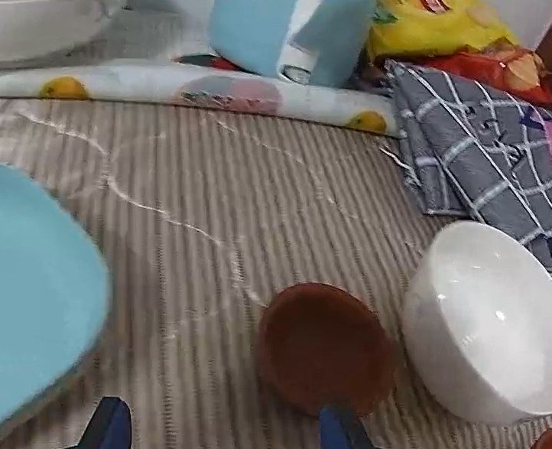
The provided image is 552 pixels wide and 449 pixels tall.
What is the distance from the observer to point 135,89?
1.072 feet

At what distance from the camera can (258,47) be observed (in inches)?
15.17

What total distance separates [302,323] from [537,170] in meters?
0.316

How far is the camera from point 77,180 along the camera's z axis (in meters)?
0.272

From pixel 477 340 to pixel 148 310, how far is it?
0.653 feet

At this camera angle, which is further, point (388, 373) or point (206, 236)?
point (206, 236)

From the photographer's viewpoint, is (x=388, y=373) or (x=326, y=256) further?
(x=326, y=256)

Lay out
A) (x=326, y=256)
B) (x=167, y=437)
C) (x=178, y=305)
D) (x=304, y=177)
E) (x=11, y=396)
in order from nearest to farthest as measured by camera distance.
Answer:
1. (x=11, y=396)
2. (x=167, y=437)
3. (x=178, y=305)
4. (x=326, y=256)
5. (x=304, y=177)

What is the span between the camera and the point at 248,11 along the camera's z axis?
1.222ft

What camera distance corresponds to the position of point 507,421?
0.205 m

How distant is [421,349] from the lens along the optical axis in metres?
0.226

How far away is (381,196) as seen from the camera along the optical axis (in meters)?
0.360

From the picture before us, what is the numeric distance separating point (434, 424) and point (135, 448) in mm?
164

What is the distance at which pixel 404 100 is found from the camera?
0.377 m

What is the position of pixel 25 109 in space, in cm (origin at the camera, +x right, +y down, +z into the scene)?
(-17.8, -8.9, 30.1)

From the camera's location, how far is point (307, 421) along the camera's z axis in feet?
0.715

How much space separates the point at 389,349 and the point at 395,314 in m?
0.058

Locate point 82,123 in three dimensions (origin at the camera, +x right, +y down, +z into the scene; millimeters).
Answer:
(-134, -75, 308)

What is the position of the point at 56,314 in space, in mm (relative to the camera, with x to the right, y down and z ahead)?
(-99, 39, 195)

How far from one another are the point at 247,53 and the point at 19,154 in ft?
0.696

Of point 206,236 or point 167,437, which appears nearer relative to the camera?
point 167,437

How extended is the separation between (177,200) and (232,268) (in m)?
0.057

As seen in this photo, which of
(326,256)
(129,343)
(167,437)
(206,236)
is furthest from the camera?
(326,256)
